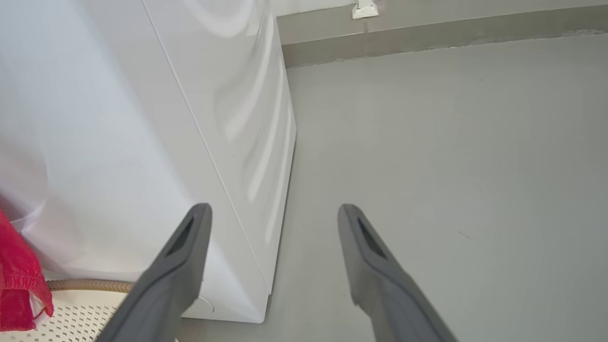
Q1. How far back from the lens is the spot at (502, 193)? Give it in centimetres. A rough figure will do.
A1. Around 52 centimetres.

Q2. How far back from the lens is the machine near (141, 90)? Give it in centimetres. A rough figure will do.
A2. Around 18 centimetres.

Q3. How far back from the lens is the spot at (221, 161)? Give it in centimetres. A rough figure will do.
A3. Around 28 centimetres.

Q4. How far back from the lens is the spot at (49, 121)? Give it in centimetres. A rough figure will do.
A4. Around 18 centimetres.

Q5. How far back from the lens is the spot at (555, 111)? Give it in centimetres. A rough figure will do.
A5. Around 63 centimetres.

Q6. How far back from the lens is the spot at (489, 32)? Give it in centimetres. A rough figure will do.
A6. Around 83 centimetres.

